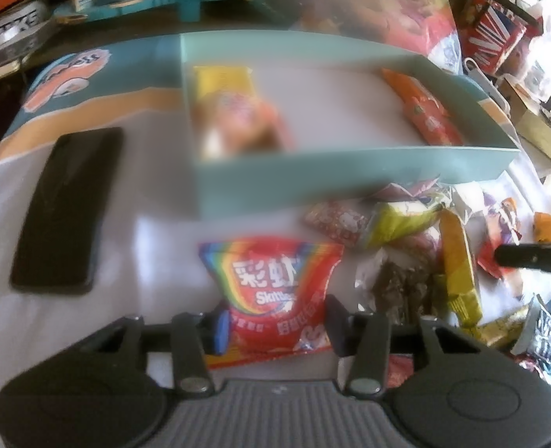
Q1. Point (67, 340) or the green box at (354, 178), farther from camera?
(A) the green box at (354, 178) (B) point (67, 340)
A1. A

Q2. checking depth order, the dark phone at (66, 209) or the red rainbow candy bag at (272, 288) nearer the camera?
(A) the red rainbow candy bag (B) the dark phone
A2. A

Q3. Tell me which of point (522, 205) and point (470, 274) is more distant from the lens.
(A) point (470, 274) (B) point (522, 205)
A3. B

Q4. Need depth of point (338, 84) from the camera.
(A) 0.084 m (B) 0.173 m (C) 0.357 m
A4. C

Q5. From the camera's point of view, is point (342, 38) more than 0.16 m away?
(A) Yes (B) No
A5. A

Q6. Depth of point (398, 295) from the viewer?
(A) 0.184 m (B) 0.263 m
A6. A

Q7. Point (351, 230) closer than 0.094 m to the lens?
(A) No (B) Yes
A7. A

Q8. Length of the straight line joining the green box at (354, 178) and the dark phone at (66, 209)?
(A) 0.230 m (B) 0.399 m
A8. A

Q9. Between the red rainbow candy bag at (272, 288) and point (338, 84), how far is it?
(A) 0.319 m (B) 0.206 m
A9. A

